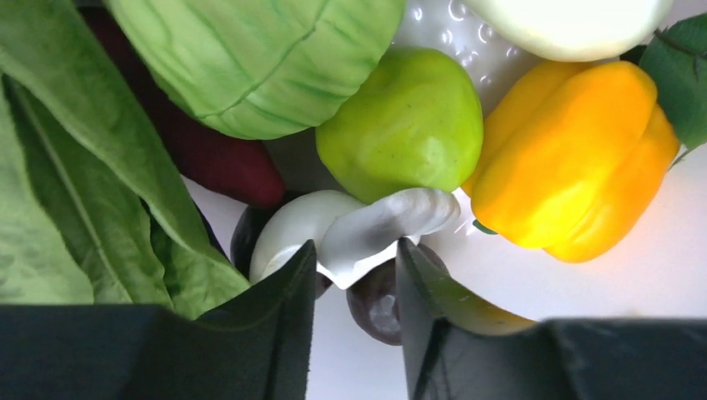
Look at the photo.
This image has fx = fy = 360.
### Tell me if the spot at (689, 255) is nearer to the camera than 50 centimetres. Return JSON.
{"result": true}

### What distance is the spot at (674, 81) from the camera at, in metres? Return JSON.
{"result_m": 0.132}

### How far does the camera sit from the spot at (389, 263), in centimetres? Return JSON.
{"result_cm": 19.2}

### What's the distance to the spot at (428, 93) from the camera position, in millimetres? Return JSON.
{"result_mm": 131}

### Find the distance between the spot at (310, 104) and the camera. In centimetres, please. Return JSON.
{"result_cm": 10.8}

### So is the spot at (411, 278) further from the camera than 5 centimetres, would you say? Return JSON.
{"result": true}

